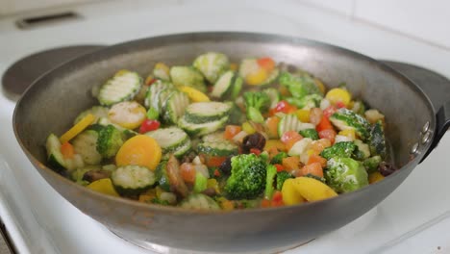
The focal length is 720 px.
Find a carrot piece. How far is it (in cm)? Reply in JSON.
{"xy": [139, 152], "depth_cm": 52.7}
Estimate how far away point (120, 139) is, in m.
0.545
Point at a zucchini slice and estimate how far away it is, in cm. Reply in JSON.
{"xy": [201, 126], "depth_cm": 56.2}
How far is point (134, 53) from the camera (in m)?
0.614
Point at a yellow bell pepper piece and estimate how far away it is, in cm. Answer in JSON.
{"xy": [305, 190], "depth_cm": 46.4}
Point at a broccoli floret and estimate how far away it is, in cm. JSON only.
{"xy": [246, 177], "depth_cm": 48.9}
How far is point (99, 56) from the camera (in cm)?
59.4
